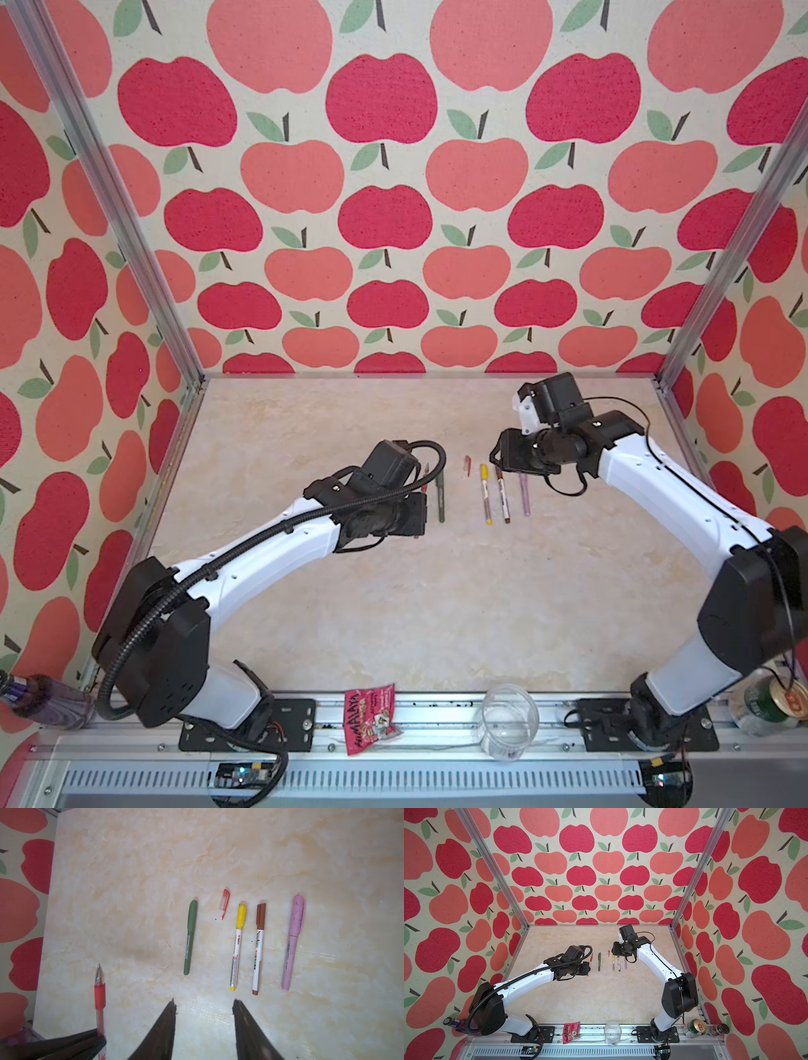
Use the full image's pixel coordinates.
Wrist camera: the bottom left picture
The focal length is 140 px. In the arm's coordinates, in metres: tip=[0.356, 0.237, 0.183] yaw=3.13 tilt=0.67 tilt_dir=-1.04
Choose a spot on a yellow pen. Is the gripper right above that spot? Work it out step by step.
Yellow pen: pixel (238, 947)
Where the gripper would land: (238, 968)
Gap right in the picture ≈ 0.001 m
Gap up in the picture ≈ 0.032 m
Picture right, in the arm's axes = (cos(yaw), sin(yaw)) = (cos(3.13), sin(3.13)) = (-1.000, 0.012)
Picture up, in the arm's axes = (-sin(yaw), cos(yaw)) = (-0.012, -1.000)
Move = gap right × picture right + gap up × picture up = 0.001 × (-1.000, 0.012) + 0.032 × (-0.012, -1.000) = (-0.001, -0.032) m
Goal = tip + move = (0.356, 0.237) + (-0.001, -0.032) = (0.355, 0.205) m
Length of the move = √((-0.001)² + (-0.032)²) = 0.032 m
Lined up (within 0.02 m)? 0.032 ≥ 0.02, so no
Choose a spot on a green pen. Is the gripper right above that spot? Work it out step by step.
Green pen: pixel (190, 936)
Where the gripper would land: (238, 968)
Gap right in the picture ≈ -0.089 m
Gap up in the picture ≈ 0.051 m
Picture right, in the arm's axes = (cos(yaw), sin(yaw)) = (cos(3.13), sin(3.13)) = (-1.000, 0.012)
Picture up, in the arm's axes = (-sin(yaw), cos(yaw)) = (-0.012, -1.000)
Move = gap right × picture right + gap up × picture up = -0.089 × (-1.000, 0.012) + 0.051 × (-0.012, -1.000) = (0.088, -0.052) m
Goal = tip + move = (0.356, 0.237) + (0.088, -0.052) = (0.444, 0.185) m
Length of the move = √(0.088² + (-0.052)²) = 0.102 m
Lined up (within 0.02 m)? 0.102 ≥ 0.02, so no
